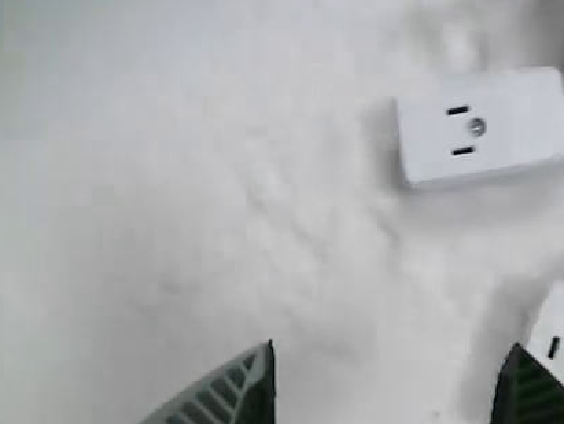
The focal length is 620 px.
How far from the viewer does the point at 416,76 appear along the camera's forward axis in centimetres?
21.1

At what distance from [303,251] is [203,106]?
2.83 inches

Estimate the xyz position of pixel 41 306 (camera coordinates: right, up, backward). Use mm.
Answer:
(-107, -42, -280)

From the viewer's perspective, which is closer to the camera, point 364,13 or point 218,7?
point 364,13

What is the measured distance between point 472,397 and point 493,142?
3.21 inches

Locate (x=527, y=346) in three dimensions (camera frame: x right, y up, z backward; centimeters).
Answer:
(7.0, -3.8, -17.3)

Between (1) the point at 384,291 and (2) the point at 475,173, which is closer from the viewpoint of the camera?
(2) the point at 475,173

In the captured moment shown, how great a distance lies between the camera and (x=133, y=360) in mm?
256

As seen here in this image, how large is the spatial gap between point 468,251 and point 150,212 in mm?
129

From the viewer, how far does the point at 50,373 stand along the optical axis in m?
0.276

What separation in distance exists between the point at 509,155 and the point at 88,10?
192 millimetres

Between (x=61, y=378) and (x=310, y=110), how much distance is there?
160mm

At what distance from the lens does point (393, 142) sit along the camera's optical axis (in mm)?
213

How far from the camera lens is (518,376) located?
11.2 centimetres

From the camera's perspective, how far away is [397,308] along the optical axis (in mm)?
208

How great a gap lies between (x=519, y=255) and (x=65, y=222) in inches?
7.47

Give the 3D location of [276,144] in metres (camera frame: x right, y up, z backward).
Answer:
(-0.002, 0.025, -0.233)

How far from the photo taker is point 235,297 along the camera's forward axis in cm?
23.7

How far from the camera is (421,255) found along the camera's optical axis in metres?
0.206

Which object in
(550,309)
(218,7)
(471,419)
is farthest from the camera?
(218,7)

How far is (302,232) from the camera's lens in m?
0.226

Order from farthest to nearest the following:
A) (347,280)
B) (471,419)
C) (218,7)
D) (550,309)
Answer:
(218,7) > (347,280) > (471,419) > (550,309)
